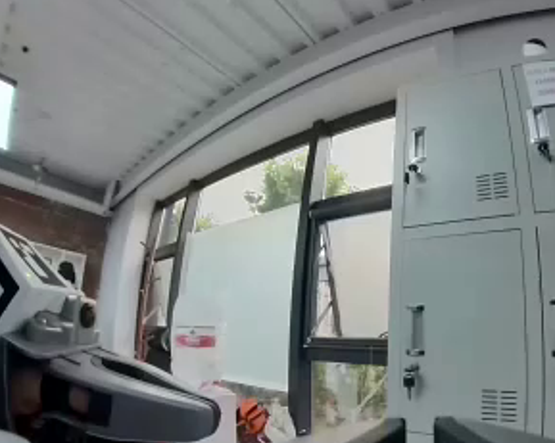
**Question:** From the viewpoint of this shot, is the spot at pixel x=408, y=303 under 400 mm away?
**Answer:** nope

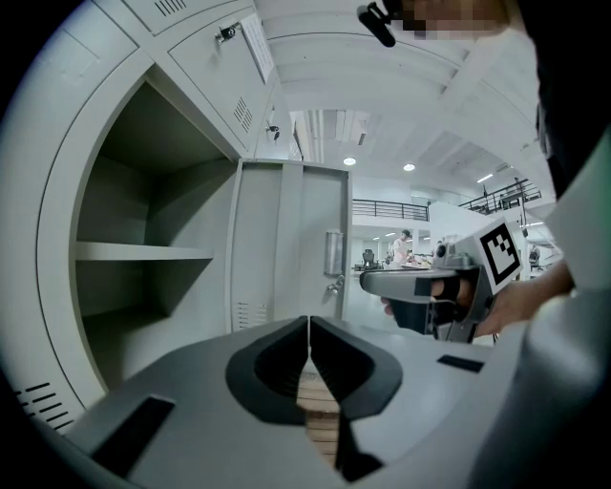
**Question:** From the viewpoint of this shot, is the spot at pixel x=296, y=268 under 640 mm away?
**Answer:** yep

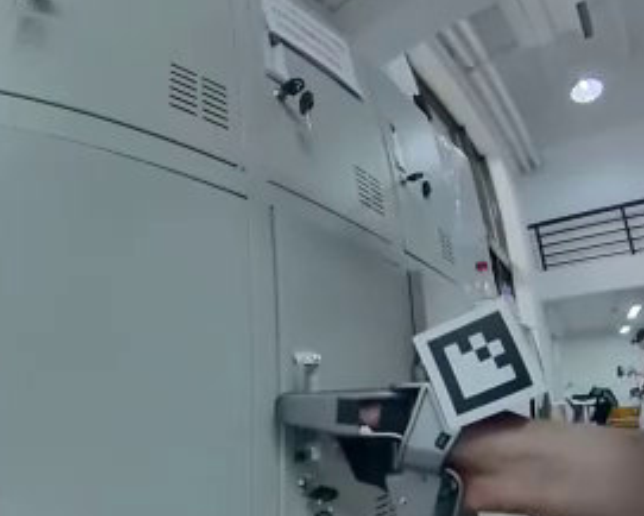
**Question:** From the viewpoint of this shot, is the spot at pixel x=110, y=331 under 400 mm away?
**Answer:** yep

